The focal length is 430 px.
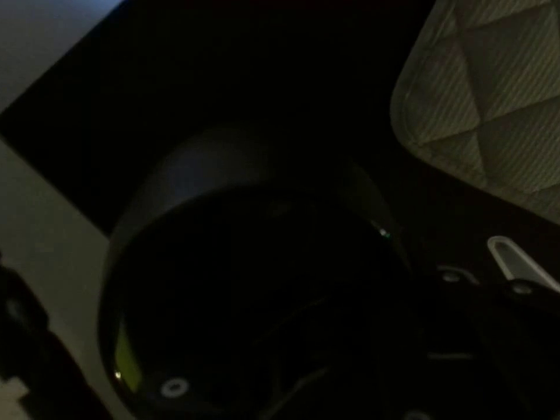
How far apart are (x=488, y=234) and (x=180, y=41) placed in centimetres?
22.7

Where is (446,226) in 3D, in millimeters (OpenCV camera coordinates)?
(110, 11, 276)

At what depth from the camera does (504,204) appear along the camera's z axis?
0.270 metres

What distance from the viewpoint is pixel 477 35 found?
0.747ft

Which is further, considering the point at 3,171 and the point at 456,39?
the point at 3,171

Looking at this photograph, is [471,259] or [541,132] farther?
[471,259]

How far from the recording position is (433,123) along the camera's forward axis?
0.801 feet

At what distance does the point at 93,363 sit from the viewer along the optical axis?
320 millimetres

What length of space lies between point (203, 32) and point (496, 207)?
0.688 feet

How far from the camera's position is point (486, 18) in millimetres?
225

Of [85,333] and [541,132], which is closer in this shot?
[541,132]

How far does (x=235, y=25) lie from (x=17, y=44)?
121mm

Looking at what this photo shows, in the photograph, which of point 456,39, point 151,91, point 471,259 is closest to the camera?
point 456,39

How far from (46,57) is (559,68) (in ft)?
0.946

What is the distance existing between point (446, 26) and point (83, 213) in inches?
9.57

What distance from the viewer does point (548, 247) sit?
280mm

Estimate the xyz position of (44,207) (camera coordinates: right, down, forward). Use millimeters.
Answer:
(-147, -1, 279)

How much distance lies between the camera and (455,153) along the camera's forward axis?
251 millimetres

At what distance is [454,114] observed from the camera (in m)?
0.242

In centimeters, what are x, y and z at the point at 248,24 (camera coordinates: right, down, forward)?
(-1.7, -10.3, 24.1)

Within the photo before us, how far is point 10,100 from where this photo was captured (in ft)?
0.846

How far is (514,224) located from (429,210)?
0.060m

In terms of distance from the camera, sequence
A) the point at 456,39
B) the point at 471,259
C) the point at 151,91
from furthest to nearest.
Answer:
1. the point at 471,259
2. the point at 151,91
3. the point at 456,39
